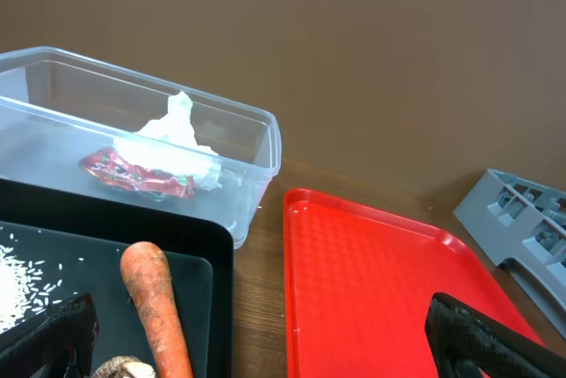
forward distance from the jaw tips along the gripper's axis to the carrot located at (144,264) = 5.8 inches
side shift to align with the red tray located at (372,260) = right 5.4 inches
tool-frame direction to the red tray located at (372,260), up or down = down
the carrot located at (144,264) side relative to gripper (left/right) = left
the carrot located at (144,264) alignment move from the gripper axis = left 3.8 inches and down 4.0 inches
